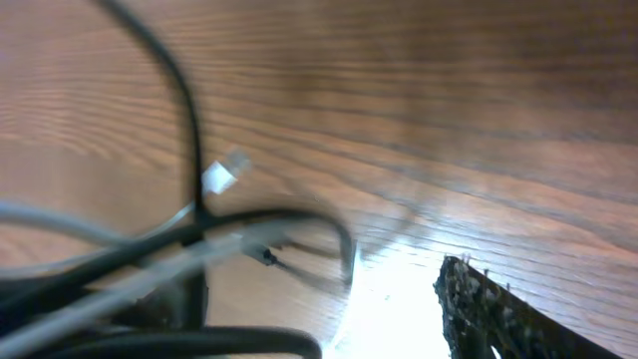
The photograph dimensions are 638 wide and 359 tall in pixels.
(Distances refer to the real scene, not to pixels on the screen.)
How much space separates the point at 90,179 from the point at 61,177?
0.085 metres

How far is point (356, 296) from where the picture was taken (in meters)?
0.216

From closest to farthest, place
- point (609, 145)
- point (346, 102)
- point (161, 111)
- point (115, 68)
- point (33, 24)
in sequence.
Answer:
1. point (609, 145)
2. point (346, 102)
3. point (161, 111)
4. point (115, 68)
5. point (33, 24)

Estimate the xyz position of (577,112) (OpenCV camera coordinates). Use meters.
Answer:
(0.119, -0.030, 0.145)

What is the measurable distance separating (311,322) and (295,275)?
3.6 centimetres

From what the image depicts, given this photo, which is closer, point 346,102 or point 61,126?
point 346,102

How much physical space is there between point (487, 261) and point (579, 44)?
0.364 feet

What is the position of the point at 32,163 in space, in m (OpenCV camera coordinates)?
(-0.434, -0.023, 0.489)

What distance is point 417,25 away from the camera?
0.585 ft

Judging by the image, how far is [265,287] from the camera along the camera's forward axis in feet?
0.847

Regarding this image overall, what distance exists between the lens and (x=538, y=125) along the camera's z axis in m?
0.153

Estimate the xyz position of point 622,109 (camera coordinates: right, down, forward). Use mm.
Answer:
(131, -30, 138)

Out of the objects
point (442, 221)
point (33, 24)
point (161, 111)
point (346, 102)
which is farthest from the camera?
point (33, 24)

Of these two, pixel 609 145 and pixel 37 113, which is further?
pixel 37 113

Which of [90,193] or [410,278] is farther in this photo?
[90,193]

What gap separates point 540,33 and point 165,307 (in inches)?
7.33

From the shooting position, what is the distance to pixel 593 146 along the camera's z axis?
14.4cm

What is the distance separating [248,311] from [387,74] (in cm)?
21.5

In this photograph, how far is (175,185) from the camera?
306 mm

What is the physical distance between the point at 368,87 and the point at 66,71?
41.1 centimetres

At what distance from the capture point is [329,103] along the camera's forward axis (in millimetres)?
212

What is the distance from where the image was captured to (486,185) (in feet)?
0.551

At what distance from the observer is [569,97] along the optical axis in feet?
0.480
